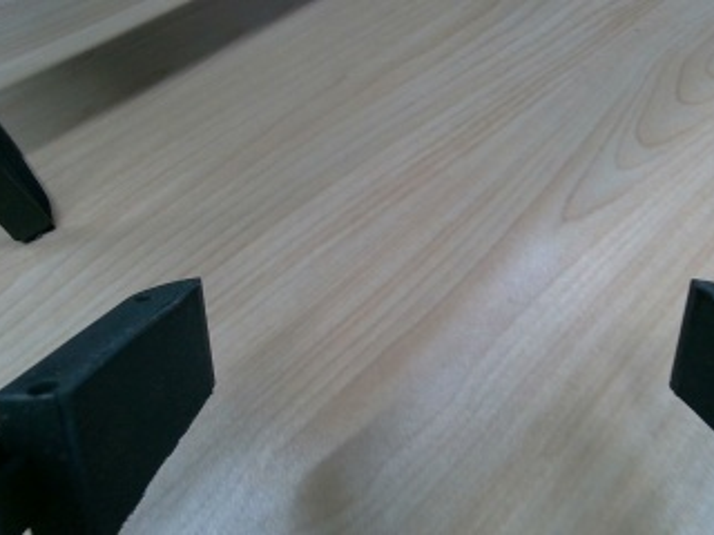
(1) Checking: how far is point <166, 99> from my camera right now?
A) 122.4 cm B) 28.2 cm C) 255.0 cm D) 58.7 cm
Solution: B)
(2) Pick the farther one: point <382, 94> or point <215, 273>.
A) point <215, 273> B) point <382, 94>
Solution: B)
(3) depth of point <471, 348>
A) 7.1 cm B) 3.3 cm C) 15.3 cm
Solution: C)
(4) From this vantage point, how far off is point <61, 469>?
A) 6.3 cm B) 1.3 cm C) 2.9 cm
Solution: A)
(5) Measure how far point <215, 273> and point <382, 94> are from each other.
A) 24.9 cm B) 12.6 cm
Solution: B)
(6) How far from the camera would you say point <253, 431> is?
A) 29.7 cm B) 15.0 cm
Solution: B)
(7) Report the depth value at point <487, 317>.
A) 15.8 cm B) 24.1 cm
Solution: A)
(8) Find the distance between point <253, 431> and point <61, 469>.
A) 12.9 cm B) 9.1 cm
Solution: B)
